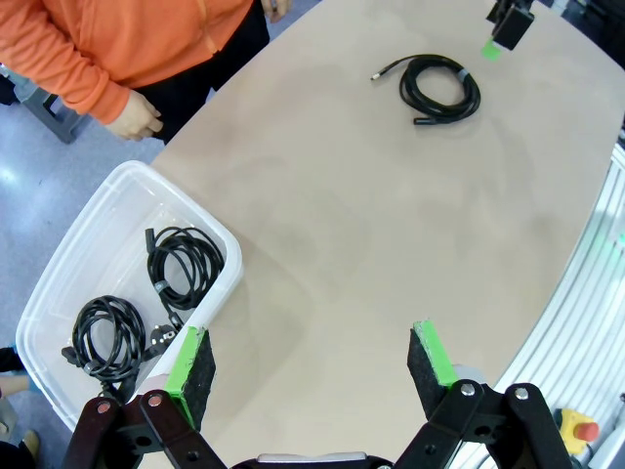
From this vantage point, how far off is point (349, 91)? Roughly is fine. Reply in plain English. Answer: Estimated at 51cm.
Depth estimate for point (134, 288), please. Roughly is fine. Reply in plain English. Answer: Point (134, 288) sits about 47cm away.
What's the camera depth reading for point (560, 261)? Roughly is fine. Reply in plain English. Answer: Looks like 43cm.
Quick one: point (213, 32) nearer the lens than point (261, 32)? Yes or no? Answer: Yes.
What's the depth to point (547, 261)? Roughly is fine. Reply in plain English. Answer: It's about 44cm away.
